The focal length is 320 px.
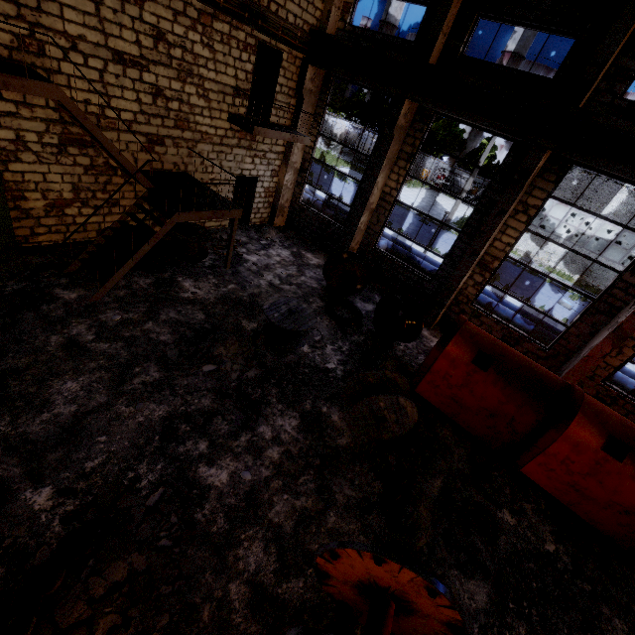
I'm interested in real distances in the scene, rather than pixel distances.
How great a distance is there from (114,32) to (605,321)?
15437 millimetres

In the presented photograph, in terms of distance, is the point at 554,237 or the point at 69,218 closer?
the point at 69,218

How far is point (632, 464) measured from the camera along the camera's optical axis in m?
6.55

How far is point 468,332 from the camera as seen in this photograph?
8.25m

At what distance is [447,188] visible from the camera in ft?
155

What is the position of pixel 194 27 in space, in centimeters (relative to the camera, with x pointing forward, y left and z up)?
(885, 342, 809)

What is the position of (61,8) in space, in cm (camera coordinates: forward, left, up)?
(686, 554, 667)

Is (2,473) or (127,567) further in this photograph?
(2,473)

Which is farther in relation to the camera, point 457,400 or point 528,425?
point 457,400

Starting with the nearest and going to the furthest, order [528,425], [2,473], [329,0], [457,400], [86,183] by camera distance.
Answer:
[2,473] → [528,425] → [457,400] → [86,183] → [329,0]

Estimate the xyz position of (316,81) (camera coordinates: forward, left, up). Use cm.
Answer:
(1252, 6, 929)

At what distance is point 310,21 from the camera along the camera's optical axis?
1131 cm

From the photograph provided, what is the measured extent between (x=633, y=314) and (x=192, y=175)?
1415 cm

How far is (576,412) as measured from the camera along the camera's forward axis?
23.1ft

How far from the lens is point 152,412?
20.1ft

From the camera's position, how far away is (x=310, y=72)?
39.6ft

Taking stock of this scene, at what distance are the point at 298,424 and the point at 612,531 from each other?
724cm

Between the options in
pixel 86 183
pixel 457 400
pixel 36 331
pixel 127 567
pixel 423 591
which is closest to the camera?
pixel 423 591

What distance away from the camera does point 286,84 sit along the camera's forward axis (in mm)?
12062

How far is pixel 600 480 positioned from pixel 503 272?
65.0 feet

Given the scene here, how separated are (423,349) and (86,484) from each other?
9.56m

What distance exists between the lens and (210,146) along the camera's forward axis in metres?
11.2

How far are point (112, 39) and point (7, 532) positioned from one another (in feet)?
33.8
